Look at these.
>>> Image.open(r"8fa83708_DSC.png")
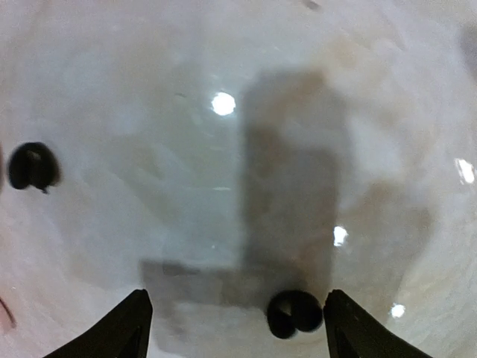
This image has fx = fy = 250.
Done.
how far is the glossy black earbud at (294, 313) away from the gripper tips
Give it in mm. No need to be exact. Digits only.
27
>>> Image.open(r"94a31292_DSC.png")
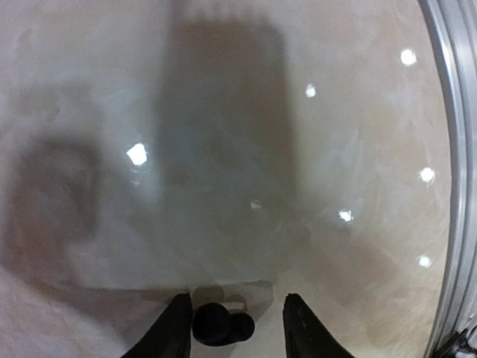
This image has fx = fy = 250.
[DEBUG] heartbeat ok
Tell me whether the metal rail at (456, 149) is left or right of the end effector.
right
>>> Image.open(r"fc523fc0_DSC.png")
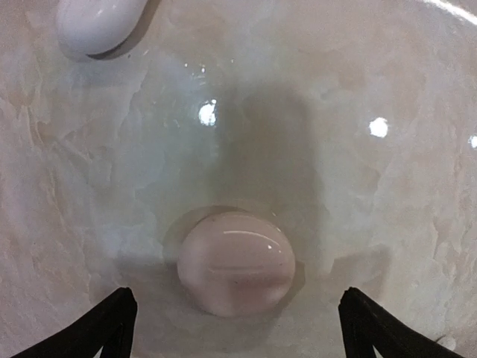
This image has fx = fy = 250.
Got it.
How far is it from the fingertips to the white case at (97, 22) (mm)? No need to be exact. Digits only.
123
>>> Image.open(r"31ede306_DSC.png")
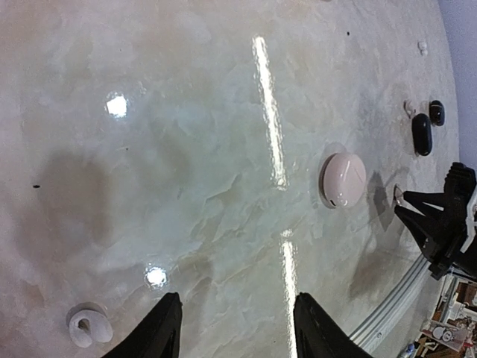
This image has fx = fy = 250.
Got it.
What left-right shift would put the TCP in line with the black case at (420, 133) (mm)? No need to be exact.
right by 270
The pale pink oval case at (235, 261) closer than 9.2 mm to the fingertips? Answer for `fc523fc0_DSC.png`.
no
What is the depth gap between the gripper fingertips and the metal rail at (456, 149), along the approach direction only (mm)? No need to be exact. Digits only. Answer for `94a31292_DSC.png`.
46
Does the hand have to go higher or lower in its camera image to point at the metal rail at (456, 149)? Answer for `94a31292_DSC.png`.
up
